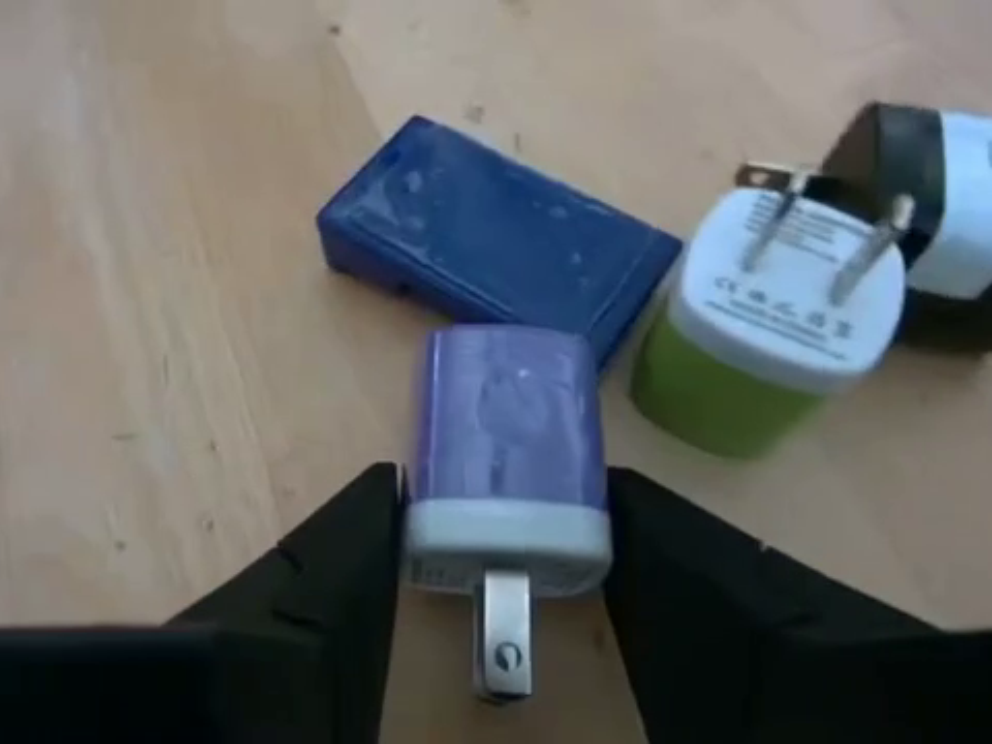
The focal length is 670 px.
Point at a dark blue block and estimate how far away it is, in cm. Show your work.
Pixel: (451, 226)
Opposite edges: (351, 179), (635, 315)
Span in the image = sqrt((635 - 351)^2 + (315 - 179)^2) = 315 px
True span ≈ 5.8 cm
Depth = focal length * true span / span in the image = 670 * 5.8 / 315 = 12.3 cm
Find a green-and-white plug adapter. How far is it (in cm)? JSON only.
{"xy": [771, 329], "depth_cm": 8.8}
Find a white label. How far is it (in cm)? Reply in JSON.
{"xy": [974, 249], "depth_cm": 10.1}
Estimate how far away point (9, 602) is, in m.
0.108
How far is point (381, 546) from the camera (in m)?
0.079
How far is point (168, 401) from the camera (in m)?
0.124
